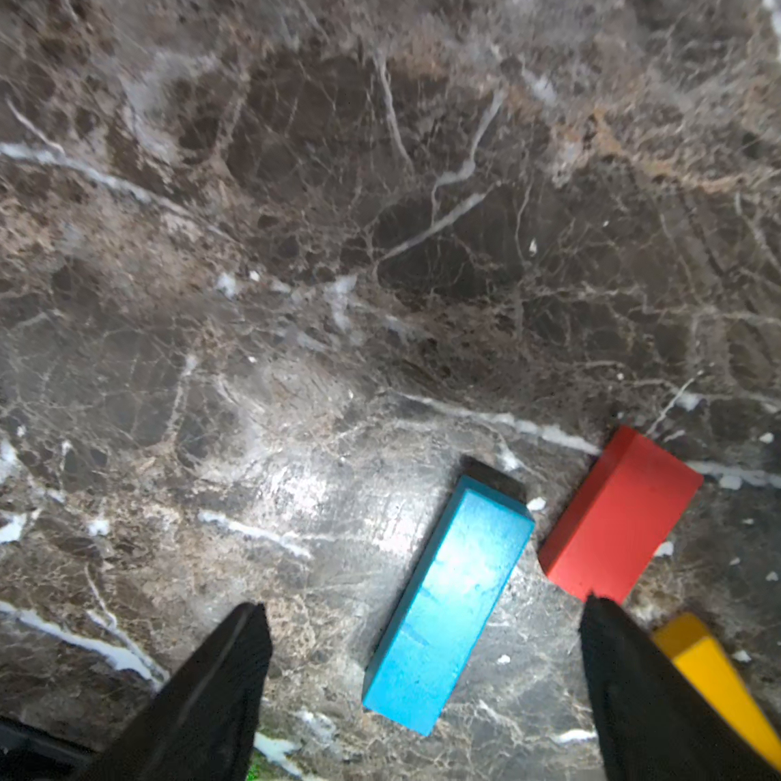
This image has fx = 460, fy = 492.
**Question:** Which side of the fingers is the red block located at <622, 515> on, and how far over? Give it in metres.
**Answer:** 0.074 metres to the right.

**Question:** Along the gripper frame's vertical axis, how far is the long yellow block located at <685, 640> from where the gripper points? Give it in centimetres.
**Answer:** It's 8.5 centimetres down in the gripper's frame.

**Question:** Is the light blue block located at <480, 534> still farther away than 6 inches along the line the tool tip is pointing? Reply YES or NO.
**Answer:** NO

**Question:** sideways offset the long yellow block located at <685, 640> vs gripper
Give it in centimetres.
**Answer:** That's 10.5 centimetres to the right.

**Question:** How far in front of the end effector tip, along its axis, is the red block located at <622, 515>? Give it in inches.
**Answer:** 2.5 inches more.

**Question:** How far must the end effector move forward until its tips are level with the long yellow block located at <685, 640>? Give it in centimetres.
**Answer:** 5.2 centimetres ahead.

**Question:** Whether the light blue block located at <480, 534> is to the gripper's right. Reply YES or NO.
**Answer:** YES

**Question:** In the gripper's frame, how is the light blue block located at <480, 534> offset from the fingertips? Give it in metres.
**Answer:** Shift 0.023 metres to the right, 0.041 metres down and 0.061 metres forward.

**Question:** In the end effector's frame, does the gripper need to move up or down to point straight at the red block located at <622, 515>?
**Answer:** For pointing at the red block located at <622, 515>, the required vertical shift in the tool frame is down.

